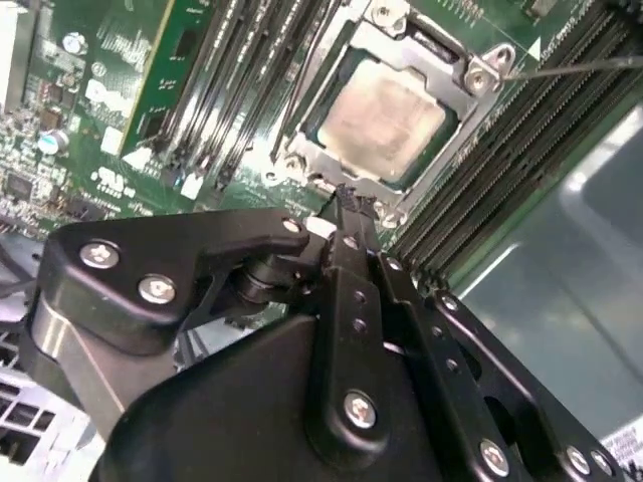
Operator: What distance is the spot at pixel 463,205 from the camera at?
Robot: 193 millimeters.
Operator: Find the distance between the cpu cover seen at 354,172 and the camera.
Robot: 178 millimeters.
Operator: Report the depth value at the spot at pixel 616,98.
Robot: 166 millimeters.
